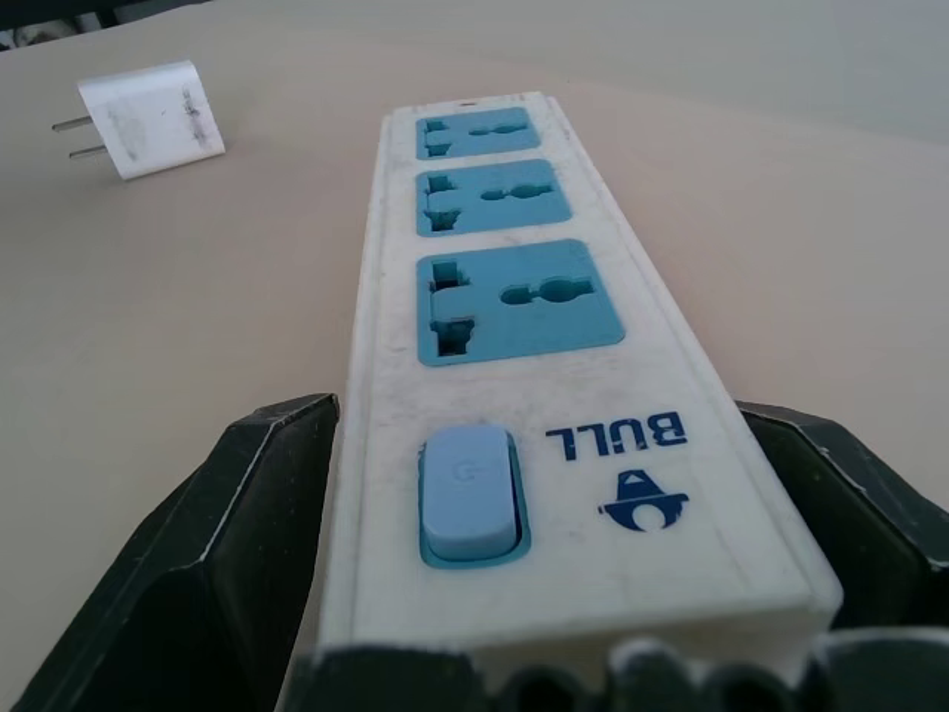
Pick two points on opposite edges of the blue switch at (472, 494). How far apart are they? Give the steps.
Real size ≈ 1.7 cm
Edge pixels: (470, 426), (475, 565)
Apparent size = √((475 - 470)² + (565 - 426)²) = 139 px
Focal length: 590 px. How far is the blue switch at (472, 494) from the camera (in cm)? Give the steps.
Depth = focal length · real size / apparent size = 590 · 1.7 / 139 = 7.2 cm
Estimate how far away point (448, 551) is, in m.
0.066
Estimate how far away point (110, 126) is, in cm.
23.1
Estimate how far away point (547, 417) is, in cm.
8.0
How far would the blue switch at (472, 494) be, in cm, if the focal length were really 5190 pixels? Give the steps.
Depth = focal length · real size / apparent size = 5190 · 1.7 / 139 = 63.5 cm
